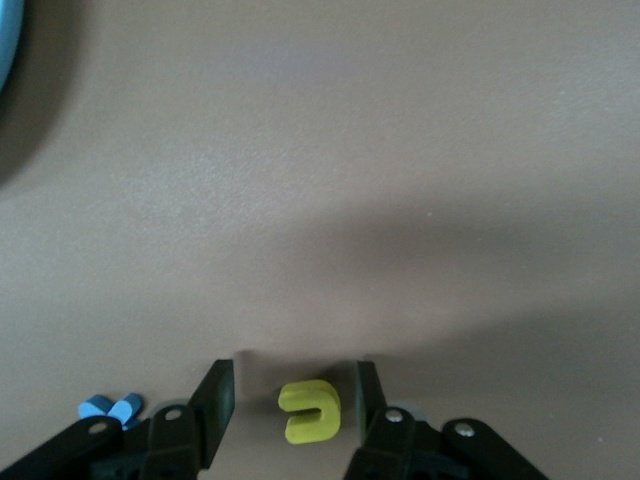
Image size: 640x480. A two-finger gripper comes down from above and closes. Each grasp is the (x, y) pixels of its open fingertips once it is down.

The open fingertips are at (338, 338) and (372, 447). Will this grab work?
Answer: No

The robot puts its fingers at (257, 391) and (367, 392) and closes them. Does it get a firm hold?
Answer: Yes

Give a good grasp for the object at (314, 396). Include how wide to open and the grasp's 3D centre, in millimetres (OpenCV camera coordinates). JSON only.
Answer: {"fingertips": [[261, 412], [367, 398]], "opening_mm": 46, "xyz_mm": [-4, 69, 162]}

